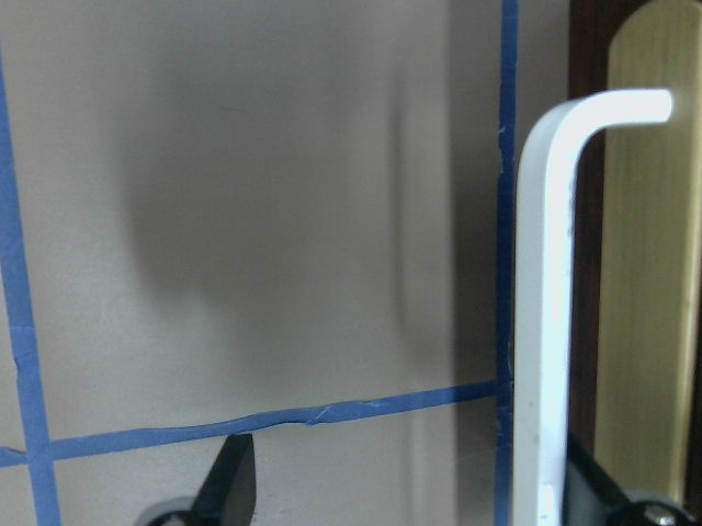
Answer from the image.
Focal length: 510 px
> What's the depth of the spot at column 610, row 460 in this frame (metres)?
It's 0.165 m away.
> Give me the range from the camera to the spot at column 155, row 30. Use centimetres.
That's 22.3 cm.
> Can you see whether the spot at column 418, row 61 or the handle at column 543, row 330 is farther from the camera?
Farther: the spot at column 418, row 61
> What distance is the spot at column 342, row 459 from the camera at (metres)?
Approximately 0.278 m.
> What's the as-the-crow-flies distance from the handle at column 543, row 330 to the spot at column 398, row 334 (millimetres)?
I'd say 150 mm.
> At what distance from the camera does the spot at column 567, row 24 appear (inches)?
I'd estimate 10.9 in.
